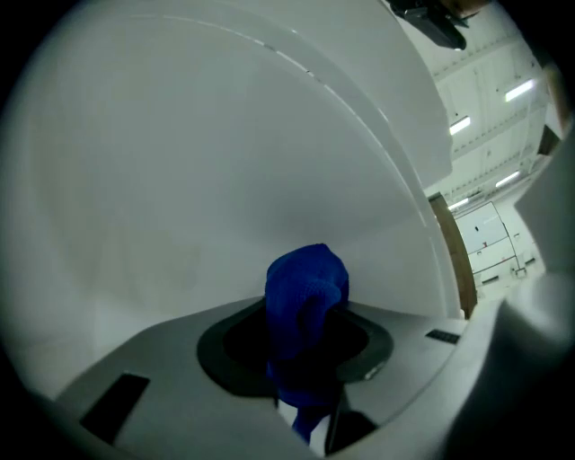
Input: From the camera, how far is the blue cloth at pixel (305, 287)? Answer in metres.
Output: About 0.073 metres
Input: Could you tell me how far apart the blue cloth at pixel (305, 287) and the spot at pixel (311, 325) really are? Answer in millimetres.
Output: About 24 millimetres
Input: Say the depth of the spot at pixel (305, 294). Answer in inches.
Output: About 2.8 inches
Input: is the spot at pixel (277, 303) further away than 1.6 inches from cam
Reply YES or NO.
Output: YES
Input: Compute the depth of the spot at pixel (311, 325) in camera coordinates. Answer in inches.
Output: About 2.8 inches
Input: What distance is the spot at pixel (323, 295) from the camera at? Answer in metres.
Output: About 0.074 metres
